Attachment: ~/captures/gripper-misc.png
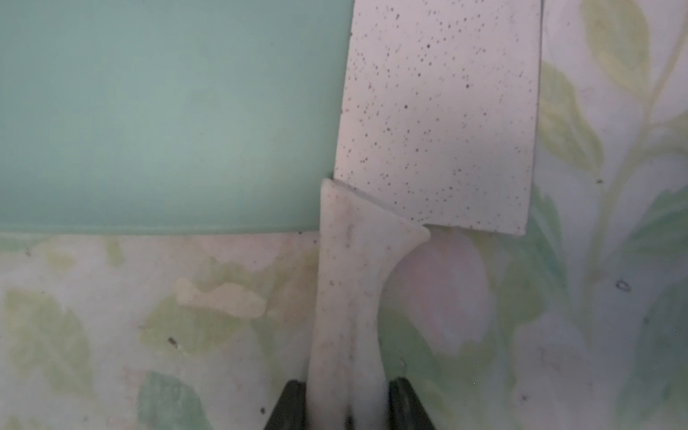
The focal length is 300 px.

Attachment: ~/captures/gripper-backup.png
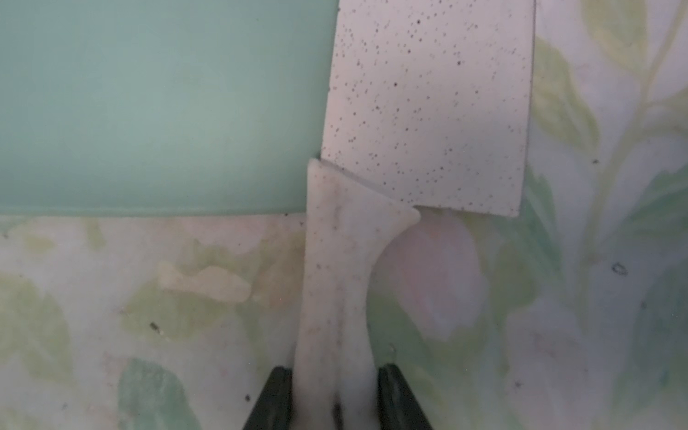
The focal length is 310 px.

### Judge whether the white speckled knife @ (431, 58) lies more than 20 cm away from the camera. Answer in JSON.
{"estimate": false}

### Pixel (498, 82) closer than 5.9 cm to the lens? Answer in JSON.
{"estimate": false}

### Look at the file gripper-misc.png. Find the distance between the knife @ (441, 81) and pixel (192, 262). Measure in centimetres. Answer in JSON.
{"estimate_cm": 10.6}

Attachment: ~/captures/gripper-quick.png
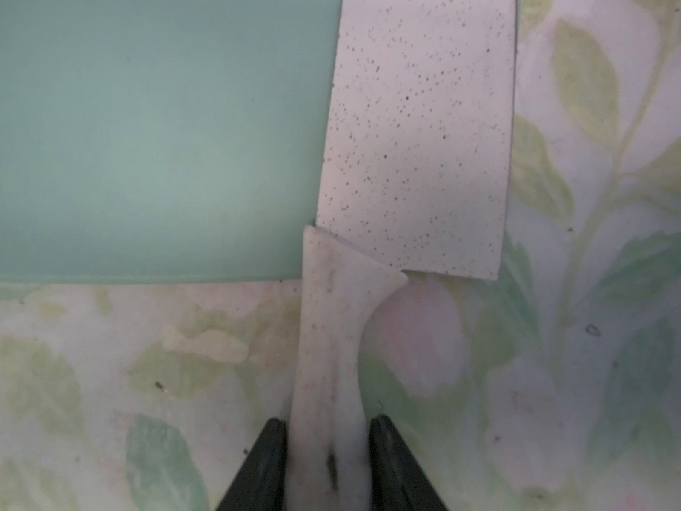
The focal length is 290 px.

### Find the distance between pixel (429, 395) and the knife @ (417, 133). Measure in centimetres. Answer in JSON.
{"estimate_cm": 9.0}

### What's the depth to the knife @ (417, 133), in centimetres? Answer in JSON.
{"estimate_cm": 10.9}

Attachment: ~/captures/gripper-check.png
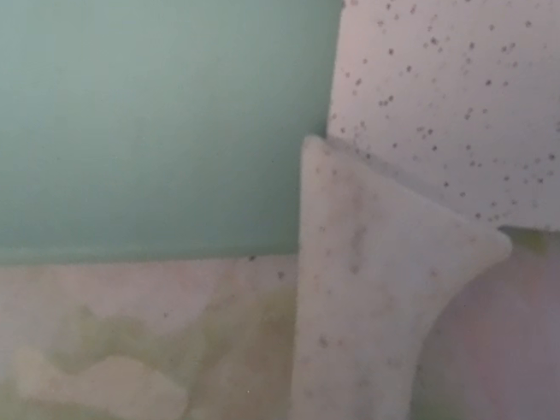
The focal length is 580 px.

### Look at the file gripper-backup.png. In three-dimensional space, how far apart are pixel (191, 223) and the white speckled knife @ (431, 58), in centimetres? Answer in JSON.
{"estimate_cm": 9.7}

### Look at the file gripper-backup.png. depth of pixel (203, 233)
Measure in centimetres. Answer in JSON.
{"estimate_cm": 9.8}

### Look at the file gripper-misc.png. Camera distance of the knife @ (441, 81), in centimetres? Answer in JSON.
{"estimate_cm": 11.1}

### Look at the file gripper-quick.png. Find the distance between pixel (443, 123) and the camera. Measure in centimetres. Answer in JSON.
{"estimate_cm": 11.1}

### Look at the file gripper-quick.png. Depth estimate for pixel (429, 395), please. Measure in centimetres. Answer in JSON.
{"estimate_cm": 10.8}

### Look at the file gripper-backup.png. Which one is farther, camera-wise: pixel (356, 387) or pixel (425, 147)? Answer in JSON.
{"estimate": "pixel (425, 147)"}

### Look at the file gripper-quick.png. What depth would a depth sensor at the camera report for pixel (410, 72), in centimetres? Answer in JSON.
{"estimate_cm": 11.0}

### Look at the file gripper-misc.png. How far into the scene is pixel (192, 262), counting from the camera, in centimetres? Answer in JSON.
{"estimate_cm": 9.9}

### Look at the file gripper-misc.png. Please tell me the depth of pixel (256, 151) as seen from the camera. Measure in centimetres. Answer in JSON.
{"estimate_cm": 10.0}

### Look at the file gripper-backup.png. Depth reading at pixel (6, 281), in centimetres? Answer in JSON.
{"estimate_cm": 9.0}

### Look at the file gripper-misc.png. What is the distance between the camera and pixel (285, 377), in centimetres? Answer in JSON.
{"estimate_cm": 10.1}

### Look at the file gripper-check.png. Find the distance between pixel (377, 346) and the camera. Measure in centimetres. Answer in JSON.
{"estimate_cm": 8.9}

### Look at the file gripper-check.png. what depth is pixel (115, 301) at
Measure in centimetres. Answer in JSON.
{"estimate_cm": 10.4}

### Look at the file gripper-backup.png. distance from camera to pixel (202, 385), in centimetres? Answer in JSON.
{"estimate_cm": 10.0}

